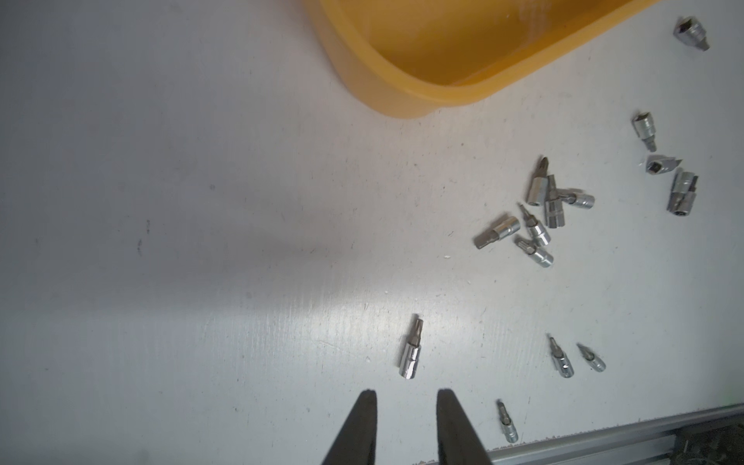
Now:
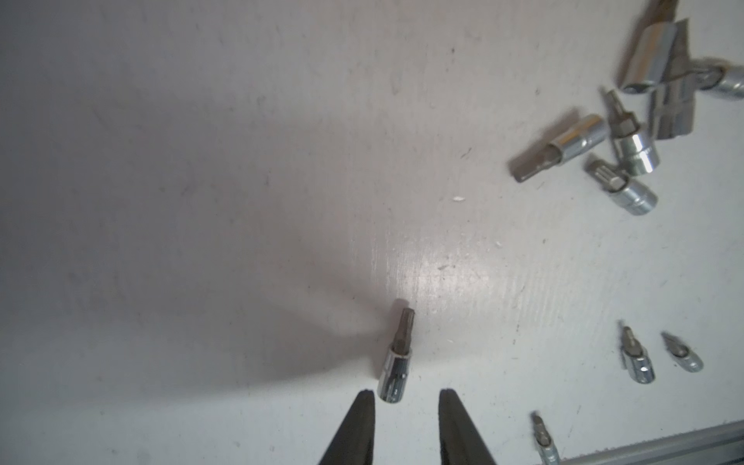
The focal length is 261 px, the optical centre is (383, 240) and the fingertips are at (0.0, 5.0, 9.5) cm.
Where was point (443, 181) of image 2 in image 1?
[439, 247]
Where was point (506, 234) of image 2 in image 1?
[473, 276]
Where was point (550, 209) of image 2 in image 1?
[496, 263]
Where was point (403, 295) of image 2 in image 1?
[416, 311]
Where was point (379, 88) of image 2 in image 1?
[408, 203]
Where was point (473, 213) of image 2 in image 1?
[455, 264]
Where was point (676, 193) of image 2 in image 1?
[566, 256]
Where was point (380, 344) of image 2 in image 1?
[401, 342]
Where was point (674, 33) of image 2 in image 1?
[547, 181]
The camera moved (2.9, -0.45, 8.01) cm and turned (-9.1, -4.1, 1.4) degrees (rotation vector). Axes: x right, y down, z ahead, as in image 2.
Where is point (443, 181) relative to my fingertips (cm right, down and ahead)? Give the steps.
Same point in image 1: (439, 247)
Lens distortion: small, but non-square pixels can throw off triangulation
Depth ≈ 9.6 cm
Right of the camera ≈ 2.2 cm
Down from the camera ≈ -2.0 cm
Offset = (right, down, depth) - fingertips = (2.2, -2.0, 9.6) - (0.0, 5.0, 9.5) = (2.2, -7.0, 0.1) cm
Between the fingers? no
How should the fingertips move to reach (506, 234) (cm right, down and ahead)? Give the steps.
Same point in image 1: (473, 276)
Lens distortion: small
With the camera's turn undone = (473, 276) rotated by (9.1, 4.1, -1.4) degrees = (494, 232)
Shift in x = 494 - 506 = -12 px
Pixels from centre = 494 - 383 = 111 px
Depth = (focal length × move right - pixels from centre × move ahead) / shift = (261 × 2.9 - 111 × 8.01) / (-12) = (756.9 - 889.11) / (-12) = -132.21 / (-12) = 11.0 cm
Right of the camera = (x - centre x) × depth / focal length = (506 - 383) × 11.0 / 261 = 5.2 cm
Down from the camera = (y - centre y) × depth / focal length = (234 - 240) × 11.0 / 261 = -0.3 cm
Offset = (right, down, depth) - fingertips = (5.2, -0.3, 11.0) - (0.0, 5.0, 9.5) = (5.2, -5.3, 1.5) cm
Between the fingers? no
